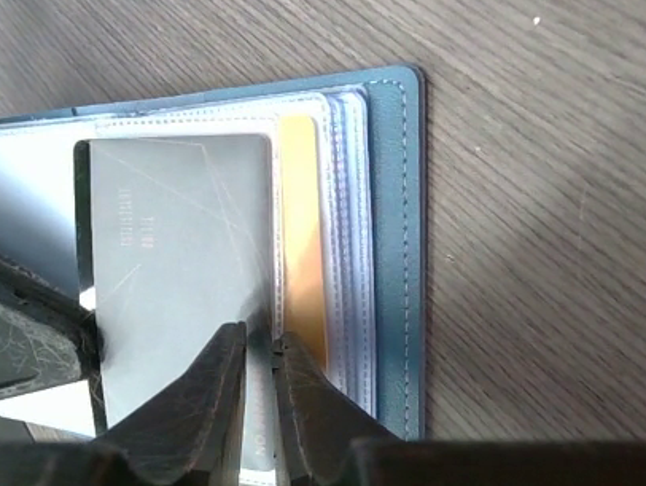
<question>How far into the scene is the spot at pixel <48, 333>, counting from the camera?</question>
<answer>Somewhere near 15.3 centimetres.</answer>
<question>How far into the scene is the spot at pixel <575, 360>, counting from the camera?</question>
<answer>Somewhere near 12.2 centimetres.</answer>
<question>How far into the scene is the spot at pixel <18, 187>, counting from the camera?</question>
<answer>Somewhere near 18.0 centimetres.</answer>
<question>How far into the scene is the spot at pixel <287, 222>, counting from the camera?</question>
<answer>Somewhere near 14.8 centimetres.</answer>
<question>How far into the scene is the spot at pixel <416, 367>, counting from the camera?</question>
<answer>Somewhere near 14.1 centimetres.</answer>
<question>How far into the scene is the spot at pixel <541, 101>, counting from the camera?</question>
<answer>Somewhere near 12.1 centimetres.</answer>
